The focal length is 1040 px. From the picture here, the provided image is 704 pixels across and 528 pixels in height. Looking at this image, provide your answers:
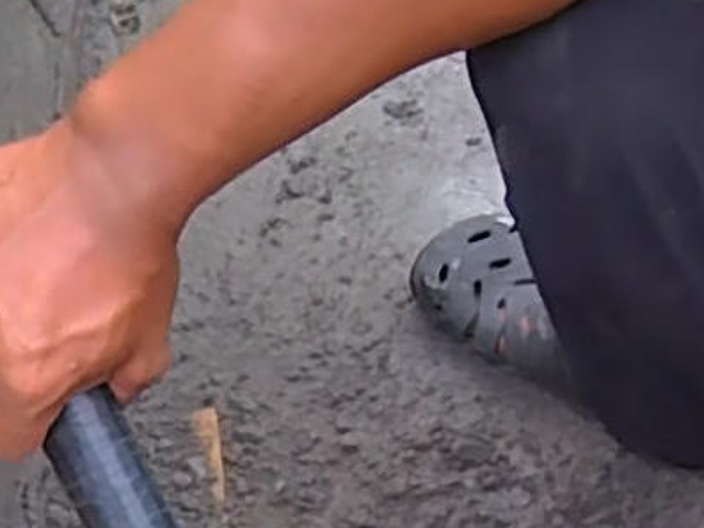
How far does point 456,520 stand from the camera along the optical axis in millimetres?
806

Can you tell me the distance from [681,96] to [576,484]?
1.662 feet

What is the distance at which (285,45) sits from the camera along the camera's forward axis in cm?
37.0

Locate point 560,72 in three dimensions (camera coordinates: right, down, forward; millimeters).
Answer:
(76, -70, 380)

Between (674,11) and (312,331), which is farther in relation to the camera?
(312,331)

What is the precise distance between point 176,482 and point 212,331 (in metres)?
0.125

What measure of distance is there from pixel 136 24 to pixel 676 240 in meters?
0.653

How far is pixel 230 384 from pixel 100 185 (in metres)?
0.467

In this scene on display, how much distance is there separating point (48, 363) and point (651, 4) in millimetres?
255

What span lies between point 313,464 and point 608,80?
51.2 cm

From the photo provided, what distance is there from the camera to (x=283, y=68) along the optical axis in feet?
1.225

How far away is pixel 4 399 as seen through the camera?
15.61 inches

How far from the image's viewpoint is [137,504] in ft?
1.380

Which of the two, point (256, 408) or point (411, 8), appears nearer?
point (411, 8)

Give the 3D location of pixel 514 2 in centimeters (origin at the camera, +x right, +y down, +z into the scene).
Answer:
(5.6, -8.9, 35.9)

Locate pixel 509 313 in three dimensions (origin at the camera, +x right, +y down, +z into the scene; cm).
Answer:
(12.2, 3.9, 80.1)

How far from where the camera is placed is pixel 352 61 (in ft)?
1.222

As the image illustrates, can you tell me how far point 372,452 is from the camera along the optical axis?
82.2 centimetres

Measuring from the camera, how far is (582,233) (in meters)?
0.436

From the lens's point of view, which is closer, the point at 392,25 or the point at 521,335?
the point at 392,25

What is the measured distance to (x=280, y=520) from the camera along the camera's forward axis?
0.805 m
